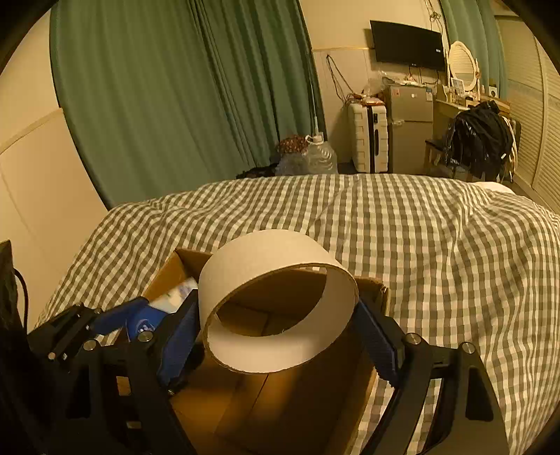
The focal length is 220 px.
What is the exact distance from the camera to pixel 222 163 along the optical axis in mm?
1746

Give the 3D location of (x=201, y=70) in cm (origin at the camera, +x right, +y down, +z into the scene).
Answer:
(-66.8, -138.9, 134.8)

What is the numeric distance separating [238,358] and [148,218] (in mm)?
335

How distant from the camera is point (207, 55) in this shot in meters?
1.388

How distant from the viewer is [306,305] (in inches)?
7.78

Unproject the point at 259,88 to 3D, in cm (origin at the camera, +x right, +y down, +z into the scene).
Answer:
(-18.8, -138.1, 168.8)

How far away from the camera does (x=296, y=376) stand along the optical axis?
193 mm

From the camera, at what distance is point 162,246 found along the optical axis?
0.319 m

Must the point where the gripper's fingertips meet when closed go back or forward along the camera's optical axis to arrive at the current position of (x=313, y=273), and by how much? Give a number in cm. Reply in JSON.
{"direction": "forward", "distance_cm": 3.1}

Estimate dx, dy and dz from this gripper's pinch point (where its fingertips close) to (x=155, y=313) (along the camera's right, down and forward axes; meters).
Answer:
(-0.097, 0.024, 0.009)

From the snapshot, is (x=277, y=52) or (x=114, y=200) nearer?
(x=114, y=200)

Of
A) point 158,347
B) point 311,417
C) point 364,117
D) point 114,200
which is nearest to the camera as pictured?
point 158,347

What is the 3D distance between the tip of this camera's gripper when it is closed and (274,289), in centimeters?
7.1

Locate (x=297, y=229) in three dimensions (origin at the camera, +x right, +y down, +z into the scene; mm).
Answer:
(26, -8, 319)

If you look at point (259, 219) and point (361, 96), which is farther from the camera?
point (361, 96)

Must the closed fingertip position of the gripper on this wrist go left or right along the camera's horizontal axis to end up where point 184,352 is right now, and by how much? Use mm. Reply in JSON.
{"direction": "left", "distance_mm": 41}

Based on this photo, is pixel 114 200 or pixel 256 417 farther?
pixel 114 200

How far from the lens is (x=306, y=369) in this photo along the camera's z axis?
19.7 centimetres

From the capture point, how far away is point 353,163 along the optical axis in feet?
6.142

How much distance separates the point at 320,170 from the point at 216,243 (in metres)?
1.258

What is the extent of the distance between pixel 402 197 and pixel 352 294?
26.9cm

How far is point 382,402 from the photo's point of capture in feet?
0.475

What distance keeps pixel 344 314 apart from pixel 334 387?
5.30 inches

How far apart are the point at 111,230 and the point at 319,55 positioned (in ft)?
6.552

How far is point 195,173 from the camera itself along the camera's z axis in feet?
4.300

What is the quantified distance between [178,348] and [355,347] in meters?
0.194

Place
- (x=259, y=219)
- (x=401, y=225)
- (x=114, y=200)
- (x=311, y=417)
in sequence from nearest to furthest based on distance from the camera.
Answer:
(x=311, y=417)
(x=401, y=225)
(x=259, y=219)
(x=114, y=200)
